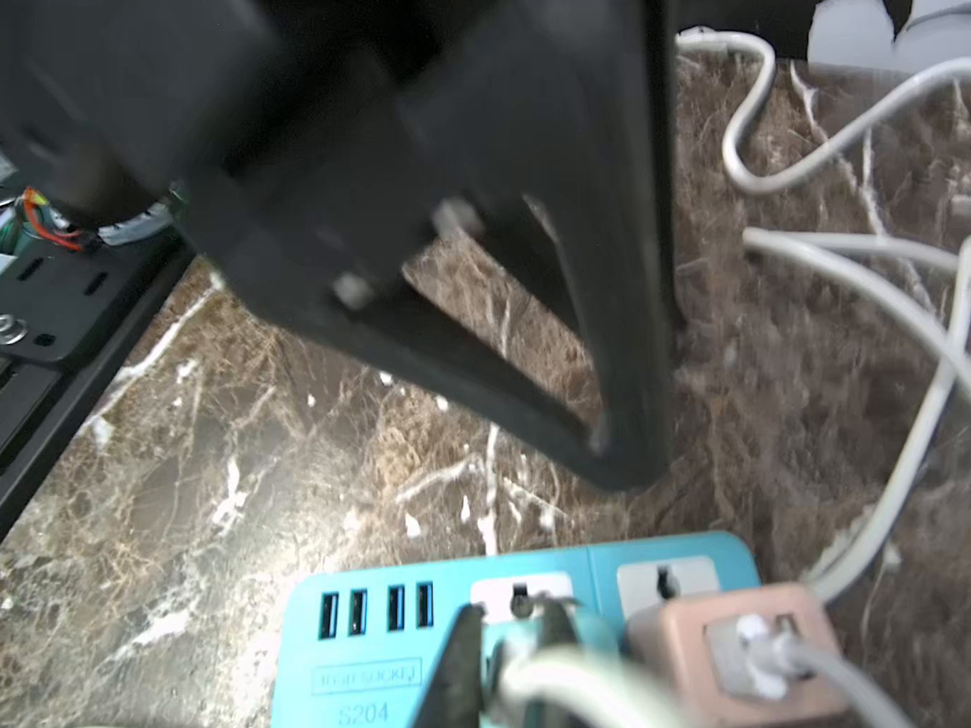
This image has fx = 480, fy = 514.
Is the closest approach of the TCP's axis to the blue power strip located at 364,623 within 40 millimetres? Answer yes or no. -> no
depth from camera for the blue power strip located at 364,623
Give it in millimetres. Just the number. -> 156
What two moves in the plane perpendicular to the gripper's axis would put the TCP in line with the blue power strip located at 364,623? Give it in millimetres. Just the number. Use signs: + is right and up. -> [-46, -55]
